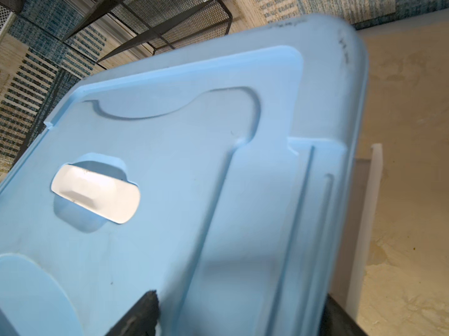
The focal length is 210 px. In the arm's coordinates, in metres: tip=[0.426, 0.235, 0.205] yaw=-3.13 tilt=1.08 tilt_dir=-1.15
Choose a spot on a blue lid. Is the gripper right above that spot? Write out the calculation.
Blue lid: at (224, 123)
Spot straight below the gripper: (234, 306)
Error right in the picture: about 0.001 m
Error up in the picture: about 0.092 m
Picture right, in the arm's axes = (cos(yaw), sin(yaw)) = (cos(-3.13), sin(-3.13)) = (-1.000, -0.012)
Picture up, in the arm's axes = (-sin(yaw), cos(yaw)) = (0.012, -1.000)
Move = error right * picture right + error up * picture up = 0.001 * (-1.000, -0.012) + 0.092 * (0.012, -1.000) = (0.000, -0.092) m
Goal = tip + move = (0.426, 0.235) + (0.000, -0.092) = (0.426, 0.143) m
Length of the move = sqrt(0.000^2 + (-0.092)^2) = 0.092 m
Lined up (within 0.02 m)? 0.092 >= 0.02, so no
